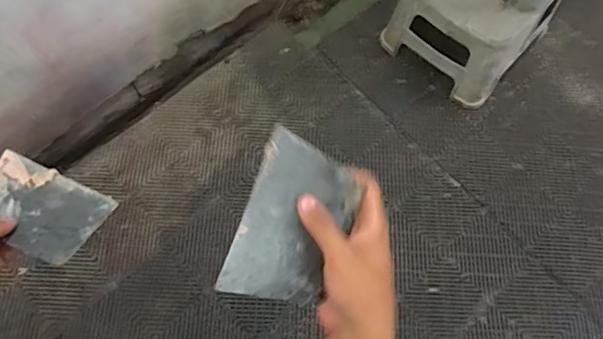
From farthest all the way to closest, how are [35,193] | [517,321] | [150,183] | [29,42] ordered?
[150,183] → [517,321] → [29,42] → [35,193]

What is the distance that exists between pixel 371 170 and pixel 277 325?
0.566 metres

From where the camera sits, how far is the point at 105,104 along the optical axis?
181.9cm

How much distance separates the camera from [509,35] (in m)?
1.580

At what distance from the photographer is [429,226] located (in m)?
1.669

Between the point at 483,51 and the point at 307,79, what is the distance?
1.975ft

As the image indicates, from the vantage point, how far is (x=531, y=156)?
69.33 inches

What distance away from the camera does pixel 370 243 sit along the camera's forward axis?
45.7cm

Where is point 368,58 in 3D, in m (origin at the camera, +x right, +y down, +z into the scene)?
(0.245, -0.410, 1.912)

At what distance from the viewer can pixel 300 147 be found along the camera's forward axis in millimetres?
469

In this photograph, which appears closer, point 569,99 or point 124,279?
point 124,279

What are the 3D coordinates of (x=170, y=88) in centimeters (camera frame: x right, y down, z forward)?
(-51.4, -31.8, 205.1)

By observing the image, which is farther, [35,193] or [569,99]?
[569,99]

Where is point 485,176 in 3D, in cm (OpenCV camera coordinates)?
(61.2, 2.3, 174.0)

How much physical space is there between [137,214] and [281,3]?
1007 mm

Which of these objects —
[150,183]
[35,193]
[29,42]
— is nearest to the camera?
[35,193]

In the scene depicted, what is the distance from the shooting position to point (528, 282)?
5.306 feet

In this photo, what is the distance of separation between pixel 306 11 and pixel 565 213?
4.171ft

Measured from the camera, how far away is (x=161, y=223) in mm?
1676

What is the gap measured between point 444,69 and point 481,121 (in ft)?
0.754

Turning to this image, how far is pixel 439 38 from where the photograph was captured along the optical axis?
66.43 inches

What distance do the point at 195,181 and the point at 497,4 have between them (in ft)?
3.661

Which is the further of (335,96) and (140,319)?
(335,96)
